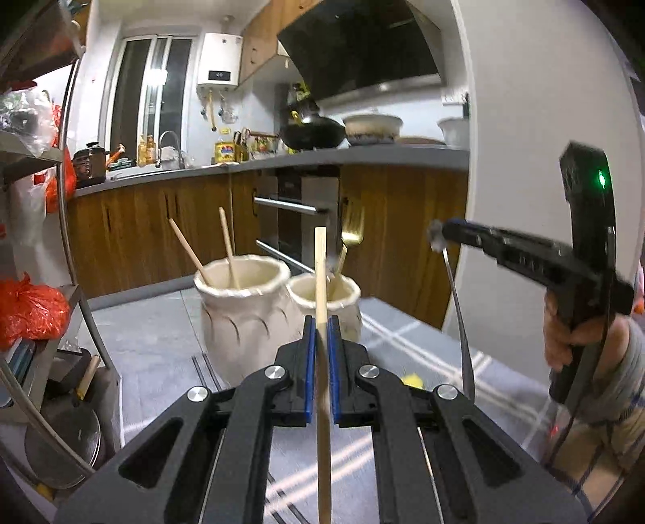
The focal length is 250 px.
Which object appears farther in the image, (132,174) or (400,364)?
(132,174)

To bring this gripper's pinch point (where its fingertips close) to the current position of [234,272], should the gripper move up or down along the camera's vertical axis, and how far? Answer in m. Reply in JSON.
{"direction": "up", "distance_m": 0.027}

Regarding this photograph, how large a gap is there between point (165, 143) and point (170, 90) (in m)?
0.551

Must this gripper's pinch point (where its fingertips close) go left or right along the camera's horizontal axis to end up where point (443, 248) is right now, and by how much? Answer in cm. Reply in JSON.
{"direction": "right", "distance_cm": 11.5}

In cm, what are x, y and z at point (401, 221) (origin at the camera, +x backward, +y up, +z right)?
(-56.2, 10.3, 19.5)

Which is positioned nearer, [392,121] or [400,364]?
[400,364]

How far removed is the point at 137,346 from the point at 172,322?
0.263 m

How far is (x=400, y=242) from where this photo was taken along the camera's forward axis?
57.9 centimetres

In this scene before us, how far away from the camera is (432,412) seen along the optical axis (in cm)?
6.2

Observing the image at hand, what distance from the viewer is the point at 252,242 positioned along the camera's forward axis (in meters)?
1.346

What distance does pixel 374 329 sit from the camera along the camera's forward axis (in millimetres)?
350

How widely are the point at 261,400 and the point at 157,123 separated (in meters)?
2.328

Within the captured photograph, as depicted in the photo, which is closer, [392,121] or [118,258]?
[392,121]

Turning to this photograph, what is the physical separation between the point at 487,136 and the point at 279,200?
2.829ft

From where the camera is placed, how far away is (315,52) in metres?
1.021

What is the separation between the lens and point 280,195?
0.995 m

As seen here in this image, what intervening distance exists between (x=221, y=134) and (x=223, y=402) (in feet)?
6.736

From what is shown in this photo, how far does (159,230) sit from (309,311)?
146.0 cm

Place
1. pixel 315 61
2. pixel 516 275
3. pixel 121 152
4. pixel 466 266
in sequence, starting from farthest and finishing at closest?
1. pixel 121 152
2. pixel 315 61
3. pixel 466 266
4. pixel 516 275

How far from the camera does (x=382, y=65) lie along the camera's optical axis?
2.892ft

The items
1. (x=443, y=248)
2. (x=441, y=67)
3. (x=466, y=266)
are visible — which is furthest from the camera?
(x=441, y=67)

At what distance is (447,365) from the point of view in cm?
26.9

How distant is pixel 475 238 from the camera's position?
0.570 feet

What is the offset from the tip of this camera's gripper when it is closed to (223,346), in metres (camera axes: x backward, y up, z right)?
(-0.052, -0.031, -0.076)

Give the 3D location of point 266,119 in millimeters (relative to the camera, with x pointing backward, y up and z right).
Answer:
(-1756, 1187, -434)

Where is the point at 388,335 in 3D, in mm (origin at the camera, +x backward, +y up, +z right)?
(-335, -101, 99)

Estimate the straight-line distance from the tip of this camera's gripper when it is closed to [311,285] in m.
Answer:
0.161
